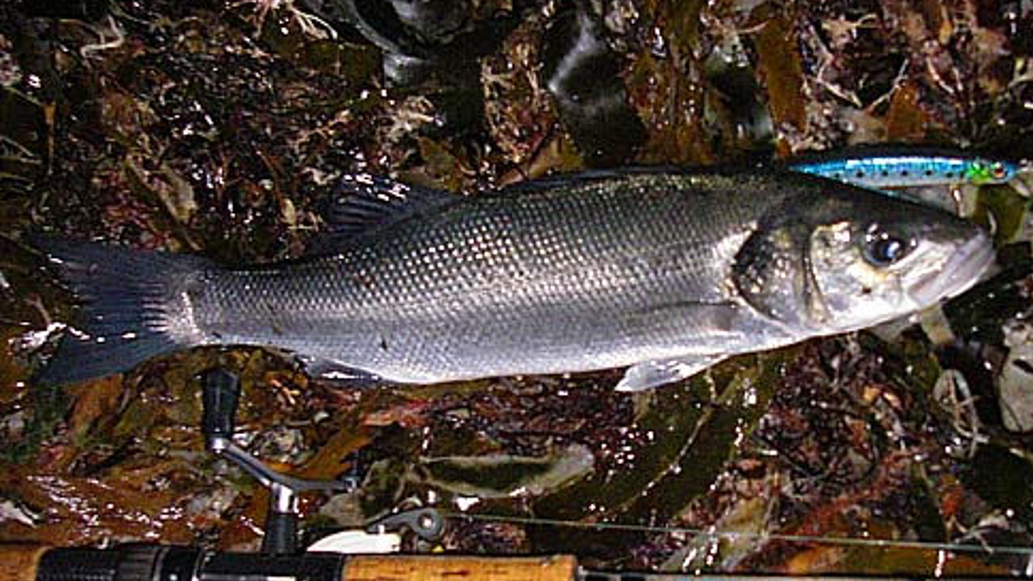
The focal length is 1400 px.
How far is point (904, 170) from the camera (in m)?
0.737
